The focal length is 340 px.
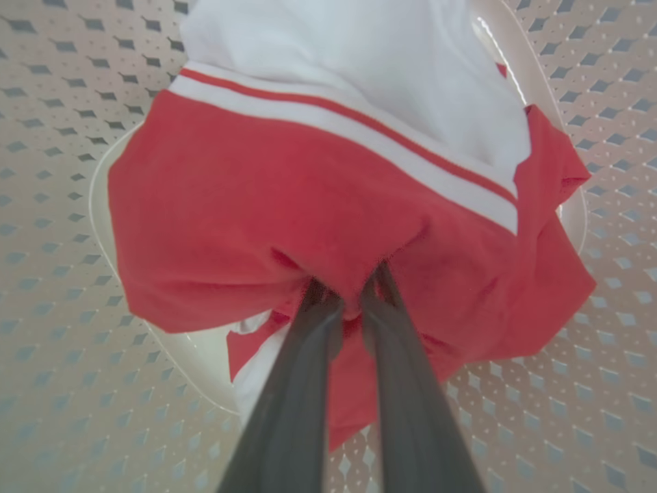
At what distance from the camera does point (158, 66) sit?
153 millimetres

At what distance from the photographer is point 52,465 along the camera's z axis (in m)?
0.137

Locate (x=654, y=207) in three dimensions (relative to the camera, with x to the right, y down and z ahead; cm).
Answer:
(14.6, -1.7, 13.4)

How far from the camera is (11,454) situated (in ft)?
0.420

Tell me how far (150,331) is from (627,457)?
226mm

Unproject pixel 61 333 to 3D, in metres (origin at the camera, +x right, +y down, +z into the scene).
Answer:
(-0.119, 0.039, 0.159)

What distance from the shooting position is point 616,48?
0.120 m

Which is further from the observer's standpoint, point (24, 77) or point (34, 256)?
point (34, 256)

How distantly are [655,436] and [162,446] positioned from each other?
210mm

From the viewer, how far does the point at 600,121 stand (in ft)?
0.471

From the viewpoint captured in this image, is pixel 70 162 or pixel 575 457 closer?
pixel 575 457

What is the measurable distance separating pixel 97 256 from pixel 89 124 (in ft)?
0.219

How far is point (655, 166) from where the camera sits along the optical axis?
5.00 inches

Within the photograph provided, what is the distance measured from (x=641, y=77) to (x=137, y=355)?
26.8cm

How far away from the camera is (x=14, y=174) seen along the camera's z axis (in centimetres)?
14.6

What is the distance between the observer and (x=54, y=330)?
0.157 m

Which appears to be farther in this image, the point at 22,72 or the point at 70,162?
the point at 70,162

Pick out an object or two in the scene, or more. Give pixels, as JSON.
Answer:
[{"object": "red clothes", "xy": [252, 205]}]
